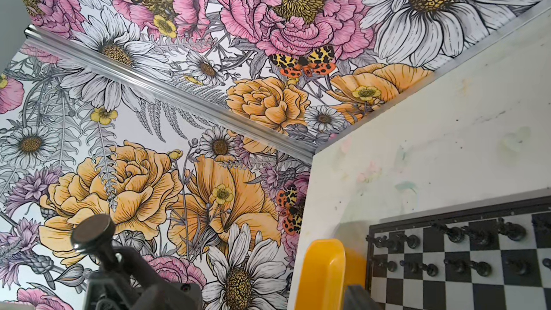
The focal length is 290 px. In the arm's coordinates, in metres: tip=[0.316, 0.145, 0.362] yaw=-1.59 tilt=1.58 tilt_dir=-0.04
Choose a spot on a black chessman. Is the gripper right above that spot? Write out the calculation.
Black chessman: pixel (455, 234)
Going straight down, the gripper lands: below the image
Offset right in the image ≈ -0.056 m
Offset up in the image ≈ 0.232 m
Image right, in the arm's axes = (cos(yaw), sin(yaw)) = (cos(-1.59), sin(-1.59)) = (-0.019, -1.000)
Image up, in the arm's axes = (-sin(yaw), cos(yaw)) = (1.000, -0.019)
Move = offset right × image right + offset up × image up = -0.056 × (-0.019, -1.000) + 0.232 × (1.000, -0.019) = (0.233, 0.052) m
Target = tip + move = (0.316, 0.145) + (0.233, 0.052) = (0.549, 0.197) m
Distance to move = √(0.233² + 0.052²) = 0.239 m
Lined up (within 0.02 m)? 0.239 ≥ 0.02, so no
